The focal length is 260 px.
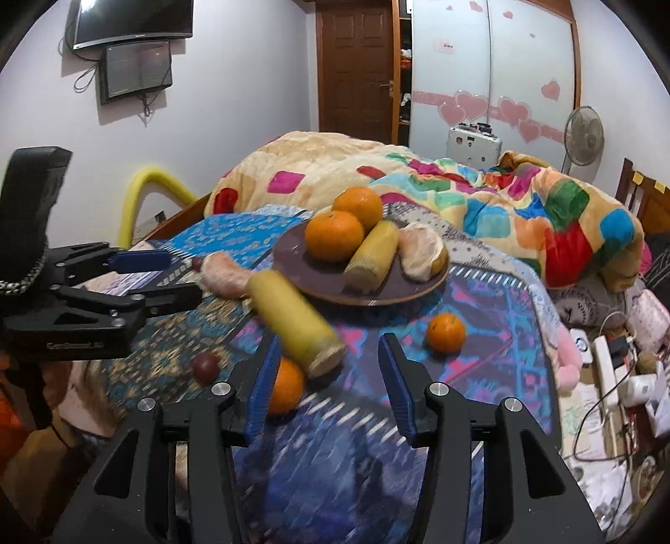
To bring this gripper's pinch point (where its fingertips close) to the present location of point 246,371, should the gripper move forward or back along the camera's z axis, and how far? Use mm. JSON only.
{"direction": "back", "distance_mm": 41}

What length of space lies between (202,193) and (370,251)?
1.54 meters

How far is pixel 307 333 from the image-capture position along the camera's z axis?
0.558ft

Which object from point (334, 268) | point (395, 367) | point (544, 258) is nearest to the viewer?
point (395, 367)

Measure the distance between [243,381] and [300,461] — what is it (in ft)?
0.27

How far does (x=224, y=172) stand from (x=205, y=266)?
1.59 meters

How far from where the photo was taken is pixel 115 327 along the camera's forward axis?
88 millimetres

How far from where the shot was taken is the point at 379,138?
233.8cm

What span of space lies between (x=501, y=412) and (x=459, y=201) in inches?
22.44

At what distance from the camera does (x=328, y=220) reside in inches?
10.48

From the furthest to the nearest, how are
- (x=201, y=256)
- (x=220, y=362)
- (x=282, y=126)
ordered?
(x=282, y=126) > (x=201, y=256) > (x=220, y=362)

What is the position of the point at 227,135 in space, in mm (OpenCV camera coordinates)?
(-679, -965, 1475)

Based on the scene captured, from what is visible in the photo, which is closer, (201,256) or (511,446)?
(511,446)

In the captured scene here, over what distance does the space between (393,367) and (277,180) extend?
2.121ft

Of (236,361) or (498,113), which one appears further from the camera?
(498,113)

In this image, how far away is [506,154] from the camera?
80.0 cm

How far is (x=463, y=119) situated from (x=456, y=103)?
136 mm

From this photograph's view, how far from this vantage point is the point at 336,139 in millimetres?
893

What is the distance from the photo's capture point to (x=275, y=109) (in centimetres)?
187.6

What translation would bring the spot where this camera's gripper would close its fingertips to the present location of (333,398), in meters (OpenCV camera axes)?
(0.003, 0.044, 0.031)

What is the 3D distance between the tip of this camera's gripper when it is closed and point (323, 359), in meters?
0.03

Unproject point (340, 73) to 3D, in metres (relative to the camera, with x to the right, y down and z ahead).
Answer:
(0.138, -2.096, 2.051)

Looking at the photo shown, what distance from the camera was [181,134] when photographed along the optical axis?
113.2 cm

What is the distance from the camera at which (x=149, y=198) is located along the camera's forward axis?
107.2 cm

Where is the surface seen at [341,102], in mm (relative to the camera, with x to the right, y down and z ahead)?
(144, -1829, 2256)

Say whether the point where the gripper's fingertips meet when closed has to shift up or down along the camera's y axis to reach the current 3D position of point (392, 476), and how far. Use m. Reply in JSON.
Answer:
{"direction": "down", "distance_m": 0.078}

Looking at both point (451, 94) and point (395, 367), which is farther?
point (451, 94)
